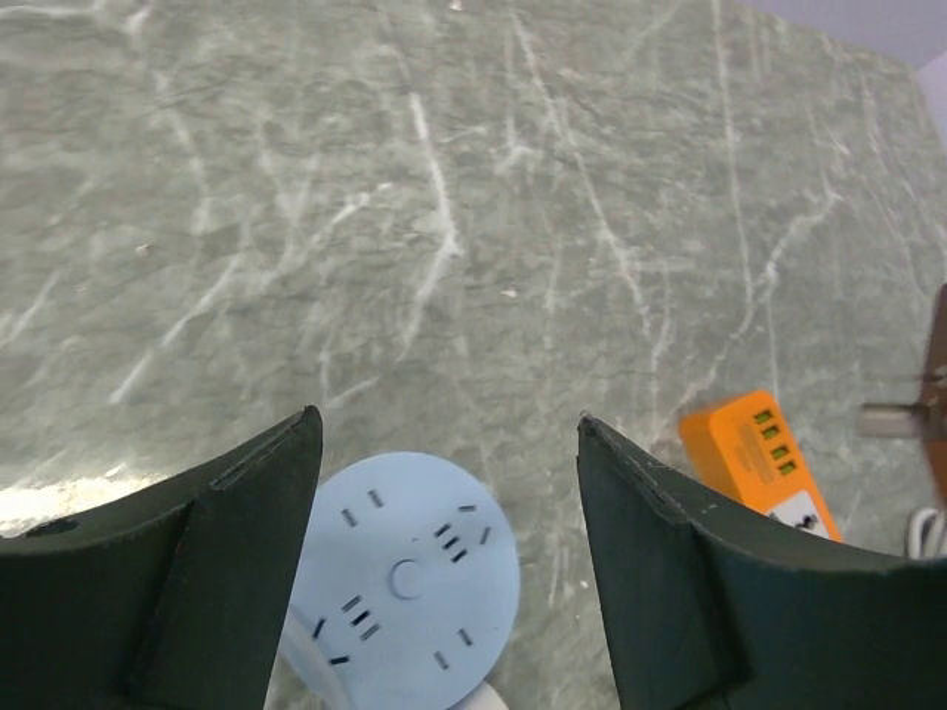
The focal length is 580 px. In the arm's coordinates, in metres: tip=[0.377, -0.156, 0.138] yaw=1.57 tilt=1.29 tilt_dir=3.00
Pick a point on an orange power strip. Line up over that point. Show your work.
Orange power strip: at (742, 447)
Spot straight below the gripper: (353, 480)
Offset right in the picture ~ 0.215 m
Offset up in the picture ~ 0.036 m
Picture right, in the arm's axes = (cos(yaw), sin(yaw)) = (cos(1.57), sin(1.57)) = (0.001, 1.000)
Picture up, in the arm's axes = (-sin(yaw), cos(yaw)) = (-1.000, 0.001)
Move = offset right * picture right + offset up * picture up = 0.215 * (0.001, 1.000) + 0.036 * (-1.000, 0.001) = (-0.036, 0.215) m
Target = tip + move = (0.377, -0.156) + (-0.036, 0.215) = (0.341, 0.059) m
Length of the move = sqrt((-0.036)**2 + 0.215**2) = 0.218 m
Lined up before the move (within 0.02 m)? 0.218 >= 0.02, so no
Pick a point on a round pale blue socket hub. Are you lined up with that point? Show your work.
Round pale blue socket hub: at (406, 590)
Spot straight below the gripper: (353, 480)
Offset right in the picture ~ 0.024 m
Offset up in the picture ~ -0.040 m
Picture right, in the arm's axes = (cos(yaw), sin(yaw)) = (cos(1.57), sin(1.57)) = (0.001, 1.000)
Picture up, in the arm's axes = (-sin(yaw), cos(yaw)) = (-1.000, 0.001)
Move = offset right * picture right + offset up * picture up = 0.024 * (0.001, 1.000) + (-0.040) * (-1.000, 0.001) = (0.040, 0.024) m
Target = tip + move = (0.377, -0.156) + (0.040, 0.024) = (0.417, -0.132) m
Length of the move = sqrt(0.040**2 + 0.024**2) = 0.047 m
Lined up (within 0.02 m)? 0.047 >= 0.02, so no
